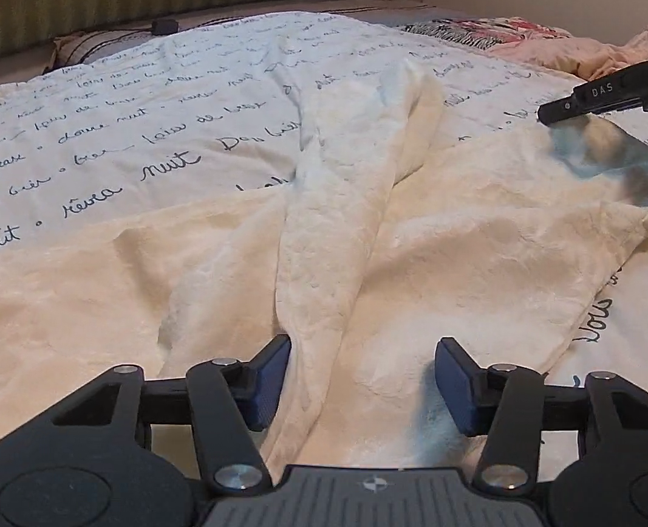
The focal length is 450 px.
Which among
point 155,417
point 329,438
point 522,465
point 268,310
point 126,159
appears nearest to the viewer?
point 522,465

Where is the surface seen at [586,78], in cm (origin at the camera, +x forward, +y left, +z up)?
(67.5, -47.0, 33.4)

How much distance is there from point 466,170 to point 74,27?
1325 mm

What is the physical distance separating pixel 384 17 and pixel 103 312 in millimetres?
1324

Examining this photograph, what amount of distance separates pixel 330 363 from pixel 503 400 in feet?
0.238

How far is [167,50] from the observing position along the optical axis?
57.5cm

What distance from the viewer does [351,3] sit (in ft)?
5.526

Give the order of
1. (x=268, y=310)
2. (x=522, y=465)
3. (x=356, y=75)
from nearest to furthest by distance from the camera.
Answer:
(x=522, y=465) → (x=268, y=310) → (x=356, y=75)

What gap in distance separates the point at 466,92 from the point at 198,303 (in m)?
0.383

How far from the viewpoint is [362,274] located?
0.178m

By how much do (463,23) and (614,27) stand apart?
999 millimetres

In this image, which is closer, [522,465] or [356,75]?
[522,465]

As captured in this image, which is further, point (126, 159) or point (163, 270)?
point (126, 159)

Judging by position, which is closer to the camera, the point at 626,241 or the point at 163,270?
the point at 163,270

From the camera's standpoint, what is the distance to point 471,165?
0.843 ft

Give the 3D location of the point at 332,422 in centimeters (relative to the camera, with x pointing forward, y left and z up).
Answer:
(13.7, -0.2, -5.0)

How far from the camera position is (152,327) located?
16.0cm

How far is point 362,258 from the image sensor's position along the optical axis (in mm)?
181

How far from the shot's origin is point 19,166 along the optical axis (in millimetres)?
291

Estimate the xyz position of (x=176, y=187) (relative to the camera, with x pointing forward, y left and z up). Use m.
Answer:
(0.260, 0.089, 0.044)

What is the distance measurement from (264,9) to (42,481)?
167.7cm

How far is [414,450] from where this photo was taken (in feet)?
0.429

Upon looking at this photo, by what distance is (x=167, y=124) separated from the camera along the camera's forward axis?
1.110 feet
